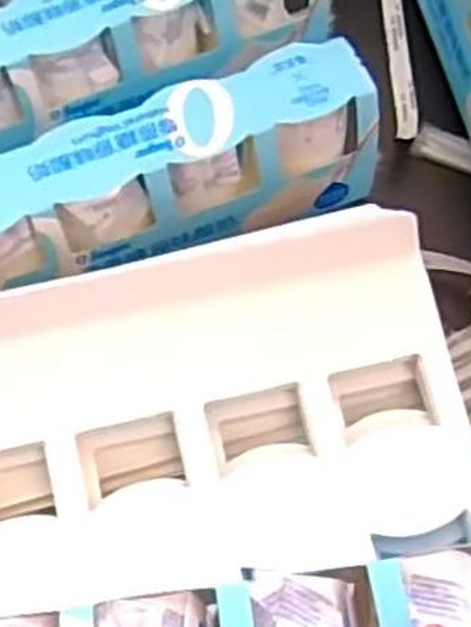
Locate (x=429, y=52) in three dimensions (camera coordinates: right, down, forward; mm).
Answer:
(137, -184, 636)

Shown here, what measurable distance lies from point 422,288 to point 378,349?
46 millimetres

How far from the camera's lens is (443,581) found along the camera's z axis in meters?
0.376

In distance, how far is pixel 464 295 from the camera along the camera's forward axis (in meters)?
0.558

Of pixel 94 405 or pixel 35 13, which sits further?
pixel 35 13

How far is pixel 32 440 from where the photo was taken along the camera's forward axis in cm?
44.5

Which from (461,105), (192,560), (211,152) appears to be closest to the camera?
(192,560)

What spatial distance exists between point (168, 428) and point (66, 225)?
12.6cm

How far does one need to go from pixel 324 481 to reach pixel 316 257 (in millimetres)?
111

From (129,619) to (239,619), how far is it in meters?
0.045

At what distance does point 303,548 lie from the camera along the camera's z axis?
16.95 inches

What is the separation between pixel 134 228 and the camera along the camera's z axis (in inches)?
20.28

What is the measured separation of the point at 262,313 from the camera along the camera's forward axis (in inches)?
17.83

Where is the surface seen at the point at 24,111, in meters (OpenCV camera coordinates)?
(-0.126, -0.121, 0.553)

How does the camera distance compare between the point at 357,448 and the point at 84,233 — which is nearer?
the point at 357,448

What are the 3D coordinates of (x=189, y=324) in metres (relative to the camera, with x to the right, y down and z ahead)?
(-0.023, 0.006, 0.451)

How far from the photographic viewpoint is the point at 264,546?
0.431m

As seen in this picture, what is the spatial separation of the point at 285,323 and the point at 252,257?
0.121 ft

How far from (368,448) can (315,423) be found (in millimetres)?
30

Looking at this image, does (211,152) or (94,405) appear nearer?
(94,405)

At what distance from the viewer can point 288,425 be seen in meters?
0.472

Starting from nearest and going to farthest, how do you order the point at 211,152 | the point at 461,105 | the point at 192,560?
1. the point at 192,560
2. the point at 211,152
3. the point at 461,105

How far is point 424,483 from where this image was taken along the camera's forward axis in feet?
1.444
